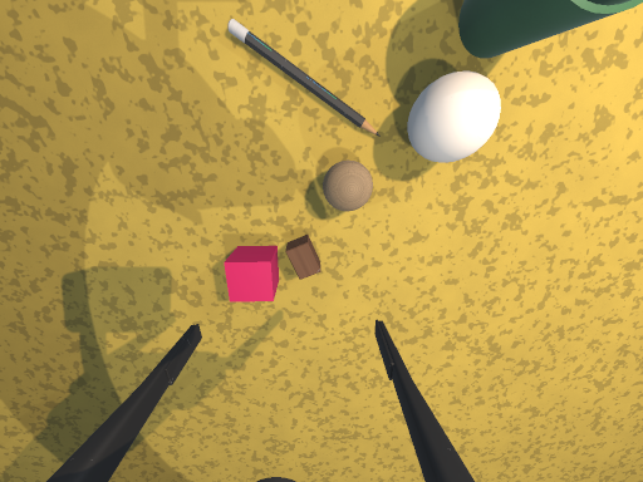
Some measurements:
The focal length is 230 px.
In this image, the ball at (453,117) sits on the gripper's right.
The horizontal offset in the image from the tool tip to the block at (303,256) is 0.3 centimeters right.
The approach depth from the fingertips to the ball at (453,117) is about 5.6 centimeters.
